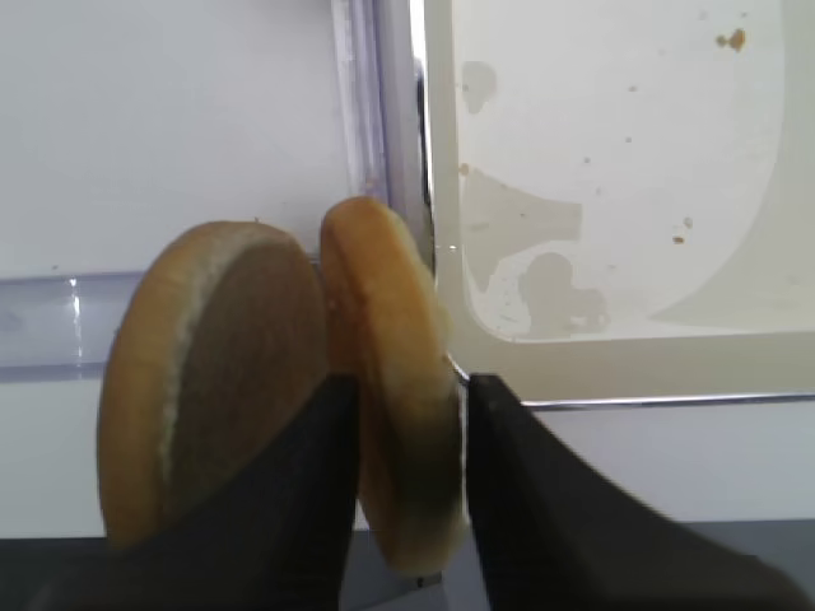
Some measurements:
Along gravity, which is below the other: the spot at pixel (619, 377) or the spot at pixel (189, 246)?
The spot at pixel (619, 377).
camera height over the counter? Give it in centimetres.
18.5cm.
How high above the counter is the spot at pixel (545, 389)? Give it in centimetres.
2.0cm.
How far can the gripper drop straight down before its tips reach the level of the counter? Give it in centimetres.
7.8cm.
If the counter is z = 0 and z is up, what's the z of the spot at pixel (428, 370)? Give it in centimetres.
8.2cm.
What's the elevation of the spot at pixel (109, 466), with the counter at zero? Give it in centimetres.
9.2cm.
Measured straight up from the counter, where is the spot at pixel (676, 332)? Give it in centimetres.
0.0cm.
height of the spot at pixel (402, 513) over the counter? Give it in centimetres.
8.5cm.
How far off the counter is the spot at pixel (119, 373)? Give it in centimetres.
8.6cm.
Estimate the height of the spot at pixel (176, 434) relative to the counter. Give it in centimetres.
8.7cm.
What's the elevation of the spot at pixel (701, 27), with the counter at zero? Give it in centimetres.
0.0cm.
